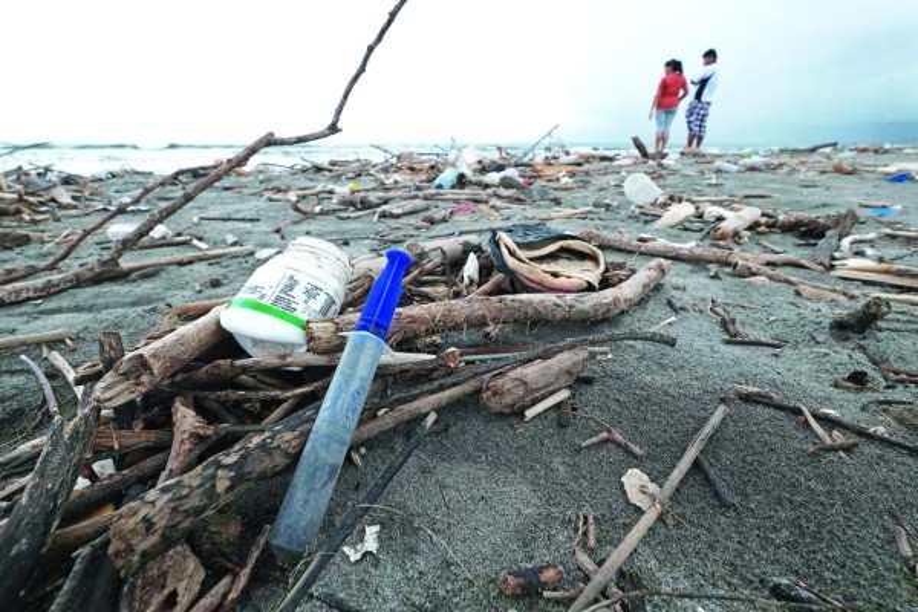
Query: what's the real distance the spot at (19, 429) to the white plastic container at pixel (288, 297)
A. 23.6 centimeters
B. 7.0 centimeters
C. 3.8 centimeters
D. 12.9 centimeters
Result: A.
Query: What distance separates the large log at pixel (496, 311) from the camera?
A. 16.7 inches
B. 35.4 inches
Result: A.
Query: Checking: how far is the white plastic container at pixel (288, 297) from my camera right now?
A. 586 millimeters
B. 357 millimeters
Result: B.
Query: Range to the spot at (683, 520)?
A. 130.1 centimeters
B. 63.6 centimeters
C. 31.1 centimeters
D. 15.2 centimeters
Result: C.
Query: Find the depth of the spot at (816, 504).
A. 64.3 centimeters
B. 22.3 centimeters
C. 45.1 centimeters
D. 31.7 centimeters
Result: D.
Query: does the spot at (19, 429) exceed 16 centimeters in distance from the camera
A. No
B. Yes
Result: B.
